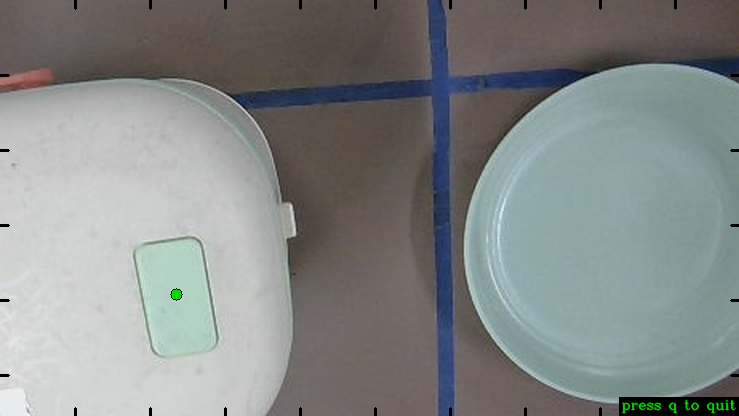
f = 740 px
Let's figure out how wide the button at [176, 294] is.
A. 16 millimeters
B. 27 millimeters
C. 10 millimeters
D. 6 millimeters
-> B
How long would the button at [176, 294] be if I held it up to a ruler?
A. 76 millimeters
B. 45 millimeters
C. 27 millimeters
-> B
